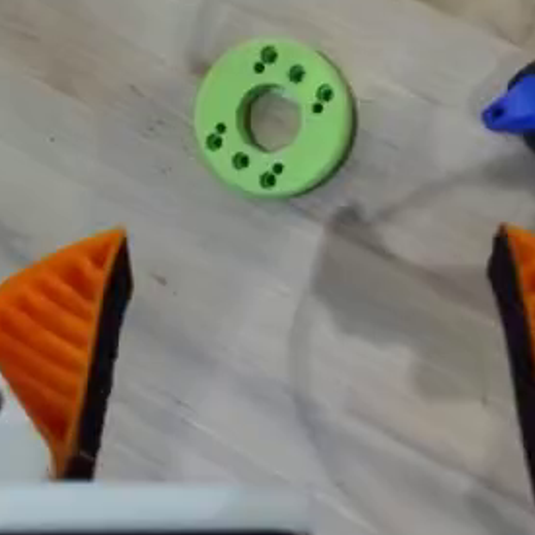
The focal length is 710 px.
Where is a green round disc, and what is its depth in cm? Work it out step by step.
Location: (261, 67)
Endpoints: (195, 118), (353, 118)
Size in pixels = 353 − 195 = 158 px
Physical size ≈ 8.9 cm
Distance = focal length × physical size ÷ size in pixels = 710 × 8.9 ÷ 158 = 40.0 cm
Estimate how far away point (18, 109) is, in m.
0.45
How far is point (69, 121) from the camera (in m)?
0.44
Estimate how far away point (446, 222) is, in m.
0.40
